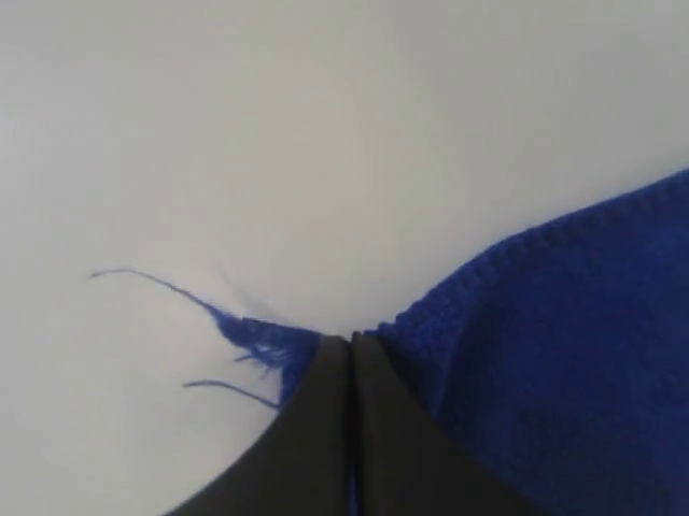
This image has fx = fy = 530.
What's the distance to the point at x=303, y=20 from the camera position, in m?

0.144 metres

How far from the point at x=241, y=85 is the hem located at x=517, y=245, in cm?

8.3 centimetres

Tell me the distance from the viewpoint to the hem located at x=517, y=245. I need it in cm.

12.8 centimetres

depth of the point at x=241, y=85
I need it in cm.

14.3 centimetres

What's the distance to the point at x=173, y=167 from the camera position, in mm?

143 millimetres

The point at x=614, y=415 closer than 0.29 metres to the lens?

yes

